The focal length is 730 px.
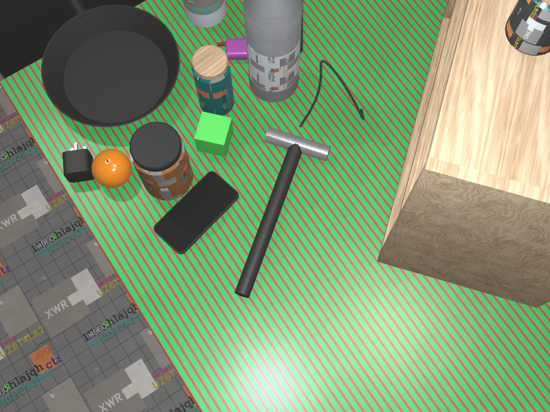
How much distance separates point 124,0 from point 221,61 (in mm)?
819

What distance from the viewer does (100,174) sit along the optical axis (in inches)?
46.49

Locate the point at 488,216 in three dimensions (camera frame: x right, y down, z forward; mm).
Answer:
(256, 13, 869)

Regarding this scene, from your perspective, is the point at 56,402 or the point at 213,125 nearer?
the point at 213,125

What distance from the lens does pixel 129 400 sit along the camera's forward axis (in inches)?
78.87

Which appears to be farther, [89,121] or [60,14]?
[60,14]

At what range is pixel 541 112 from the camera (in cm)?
81.9

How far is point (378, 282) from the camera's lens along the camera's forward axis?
1175 millimetres

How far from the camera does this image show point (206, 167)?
1.241 metres

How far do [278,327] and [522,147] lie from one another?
51.0 centimetres

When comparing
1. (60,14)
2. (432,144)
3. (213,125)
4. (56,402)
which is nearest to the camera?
(432,144)

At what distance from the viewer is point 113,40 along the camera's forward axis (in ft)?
4.319

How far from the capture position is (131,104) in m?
1.275

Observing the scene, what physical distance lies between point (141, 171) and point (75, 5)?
38.7 centimetres

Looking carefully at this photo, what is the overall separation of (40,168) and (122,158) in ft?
3.730

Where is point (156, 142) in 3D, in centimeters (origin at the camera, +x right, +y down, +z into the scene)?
(-18.0, -9.6, 110.1)

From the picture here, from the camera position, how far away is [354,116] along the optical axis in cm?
127.0

